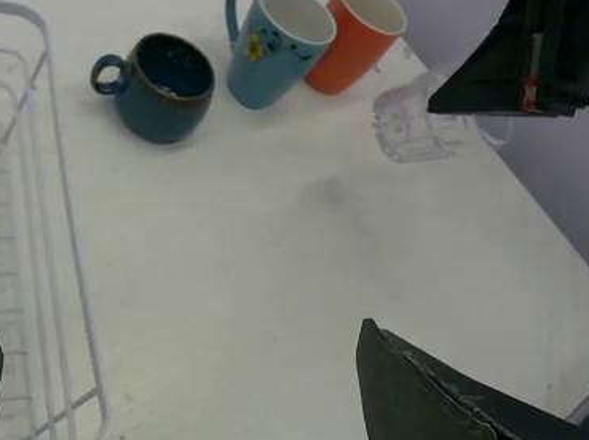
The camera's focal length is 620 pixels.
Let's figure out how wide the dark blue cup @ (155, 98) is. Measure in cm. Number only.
9.3
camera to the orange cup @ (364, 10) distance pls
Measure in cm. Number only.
66.3
